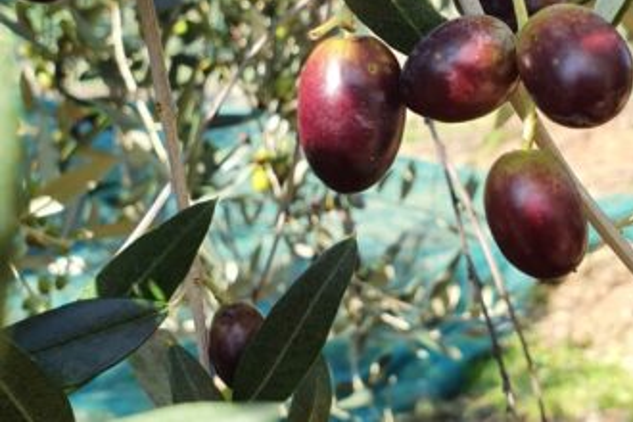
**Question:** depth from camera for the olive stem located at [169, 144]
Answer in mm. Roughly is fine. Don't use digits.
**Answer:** three hundred eighteen millimetres

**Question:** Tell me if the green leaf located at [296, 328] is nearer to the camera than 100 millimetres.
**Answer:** no

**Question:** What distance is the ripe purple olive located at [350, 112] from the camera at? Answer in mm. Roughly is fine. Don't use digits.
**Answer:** two hundred seventy-two millimetres

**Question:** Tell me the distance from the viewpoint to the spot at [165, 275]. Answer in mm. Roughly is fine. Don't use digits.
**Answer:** two hundred eighty-five millimetres

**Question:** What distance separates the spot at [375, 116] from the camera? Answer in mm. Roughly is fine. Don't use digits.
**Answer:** two hundred seventy-four millimetres

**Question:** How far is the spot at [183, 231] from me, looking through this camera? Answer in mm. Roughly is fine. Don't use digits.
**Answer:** two hundred eighty-six millimetres

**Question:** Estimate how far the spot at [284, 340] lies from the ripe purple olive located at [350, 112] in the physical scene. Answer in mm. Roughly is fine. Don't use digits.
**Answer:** forty millimetres

